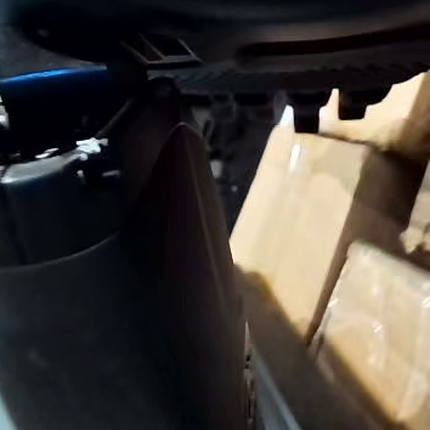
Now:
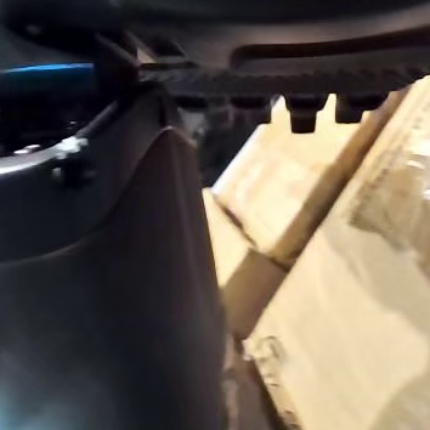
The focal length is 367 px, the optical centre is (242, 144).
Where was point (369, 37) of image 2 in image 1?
on the gripper
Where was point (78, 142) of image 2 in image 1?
moved
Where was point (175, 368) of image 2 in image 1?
on the gripper
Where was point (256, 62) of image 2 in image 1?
on the gripper
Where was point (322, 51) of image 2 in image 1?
on the gripper
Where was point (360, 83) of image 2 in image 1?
on the gripper
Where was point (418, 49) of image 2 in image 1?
on the gripper
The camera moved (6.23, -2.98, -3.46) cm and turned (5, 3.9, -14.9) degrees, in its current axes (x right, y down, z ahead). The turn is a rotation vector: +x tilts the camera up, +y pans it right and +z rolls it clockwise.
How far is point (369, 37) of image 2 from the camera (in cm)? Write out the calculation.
In image 1: it moves with the camera, so can't triangulate
Depth ~ 5.8 cm
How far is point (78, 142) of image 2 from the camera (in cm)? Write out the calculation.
In image 1: it moved, so can't triangulate
Depth ~ 4.5 cm
